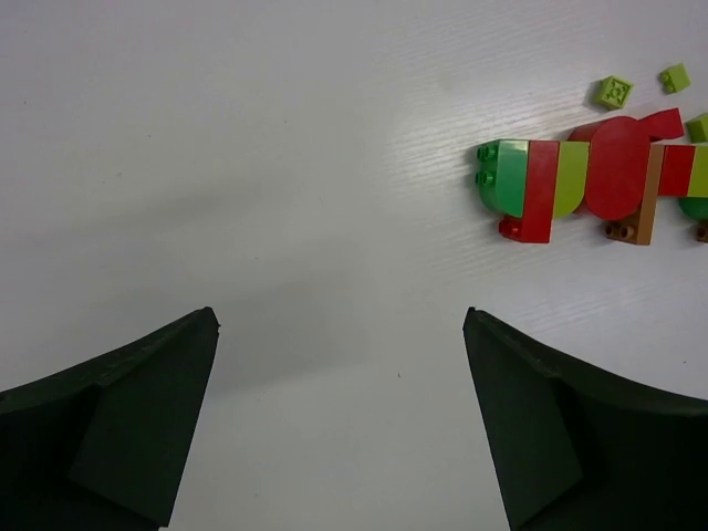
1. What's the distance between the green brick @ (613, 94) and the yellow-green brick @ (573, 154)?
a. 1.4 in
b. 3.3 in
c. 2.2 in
c
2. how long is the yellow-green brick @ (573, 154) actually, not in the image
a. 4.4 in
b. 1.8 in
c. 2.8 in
b
